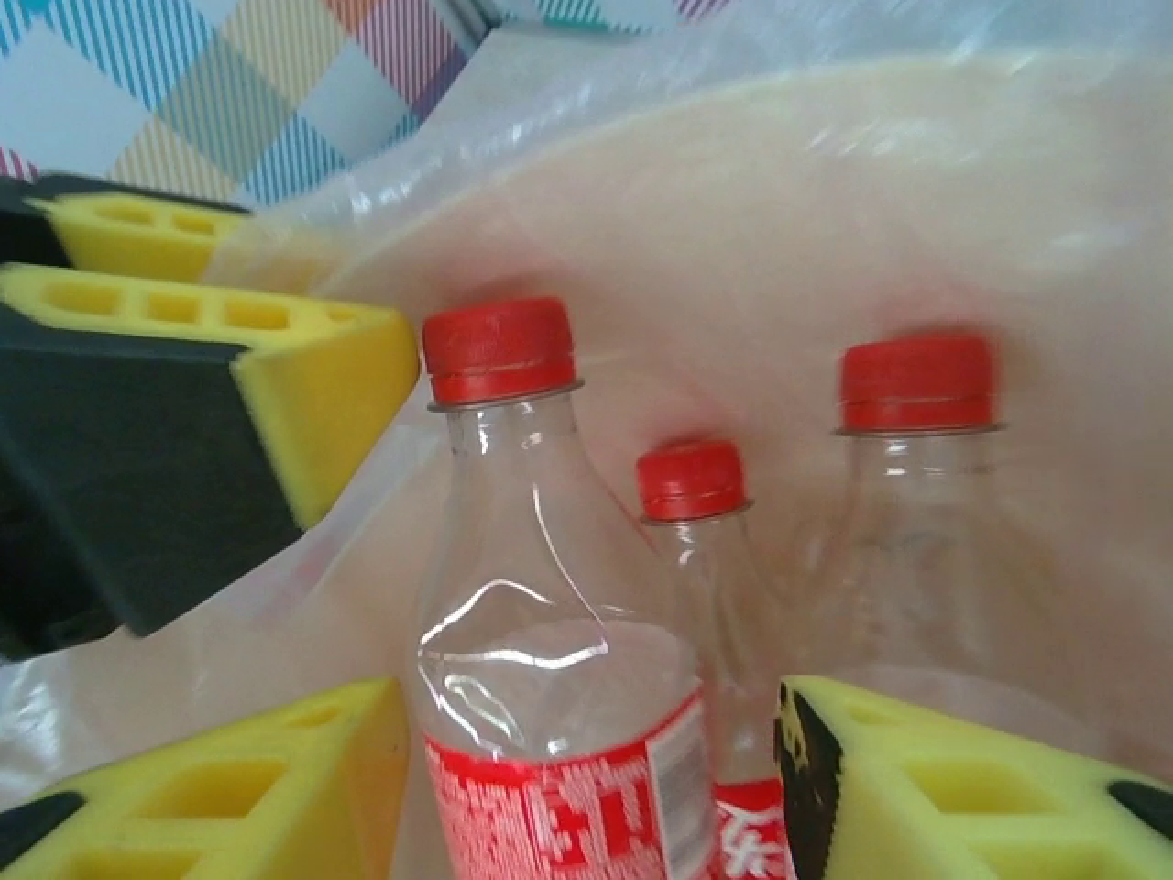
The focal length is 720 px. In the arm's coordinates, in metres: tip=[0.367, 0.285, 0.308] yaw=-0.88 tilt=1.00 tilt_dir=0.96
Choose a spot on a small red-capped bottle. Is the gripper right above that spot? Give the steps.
Small red-capped bottle: at (693, 495)
Spot straight below the gripper: (691, 745)
Error right in the picture ≈ -0.003 m
Error up in the picture ≈ 0.062 m
Picture right, in the arm's axes = (cos(yaw), sin(yaw)) = (cos(-0.88), sin(-0.88)) = (0.637, -0.771)
Picture up, in the arm's axes = (-sin(yaw), cos(yaw)) = (0.771, 0.637)
Move = error right · picture right + error up · picture up = -0.003 · (0.637, -0.771) + 0.062 · (0.771, 0.637) = (0.046, 0.042) m
Target = tip + move = (0.367, 0.285) + (0.046, 0.042) = (0.413, 0.327) m
Length of the move = √(0.046² + 0.042²) = 0.062 m
Lined up (within 0.02 m)? 0.062 ≥ 0.02, so no
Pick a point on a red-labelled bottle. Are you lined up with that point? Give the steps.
Red-labelled bottle: at (556, 682)
Spot straight below the gripper: (691, 745)
Error right in the picture ≈ -0.019 m
Error up in the picture ≈ 0.010 m
Picture right, in the arm's axes = (cos(yaw), sin(yaw)) = (cos(-0.88), sin(-0.88)) = (0.637, -0.771)
Picture up, in the arm's axes = (-sin(yaw), cos(yaw)) = (0.771, 0.637)
Move = error right · picture right + error up · picture up = -0.019 · (0.637, -0.771) + 0.010 · (0.771, 0.637) = (-0.004, 0.021) m
Target = tip + move = (0.367, 0.285) + (-0.004, 0.021) = (0.363, 0.306) m
Length of the move = √((-0.004)² + 0.021²) = 0.021 m
Lined up (within 0.02 m)? 0.021 ≥ 0.02, so no
